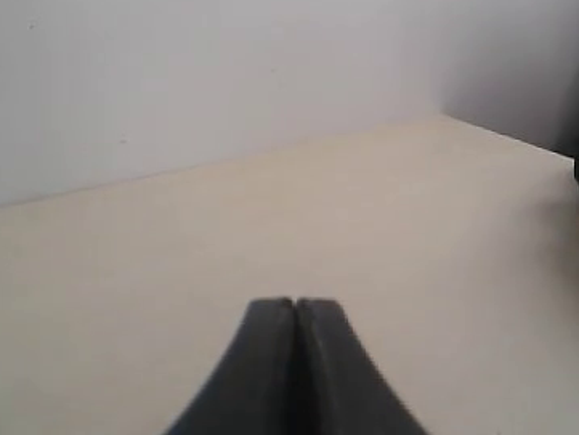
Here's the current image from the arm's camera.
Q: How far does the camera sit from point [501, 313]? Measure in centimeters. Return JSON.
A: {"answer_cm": 62.2}
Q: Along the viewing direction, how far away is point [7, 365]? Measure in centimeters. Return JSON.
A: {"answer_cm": 52.3}
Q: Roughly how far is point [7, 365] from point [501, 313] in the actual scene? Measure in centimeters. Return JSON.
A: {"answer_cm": 36.0}
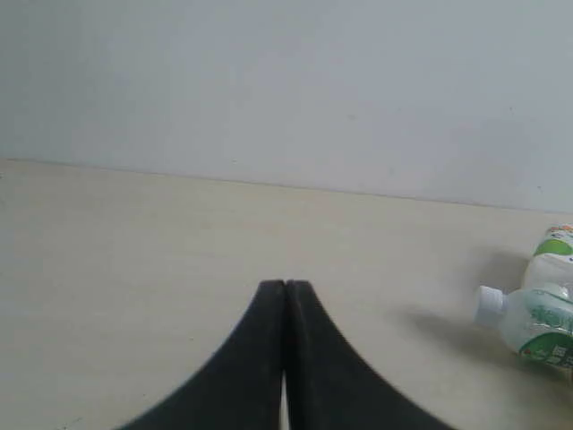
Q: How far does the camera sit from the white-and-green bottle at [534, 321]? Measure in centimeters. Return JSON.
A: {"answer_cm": 37.8}
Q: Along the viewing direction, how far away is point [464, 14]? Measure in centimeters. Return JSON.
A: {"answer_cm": 61.4}
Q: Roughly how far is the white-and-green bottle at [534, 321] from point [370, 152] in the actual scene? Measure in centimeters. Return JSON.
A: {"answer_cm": 38.2}
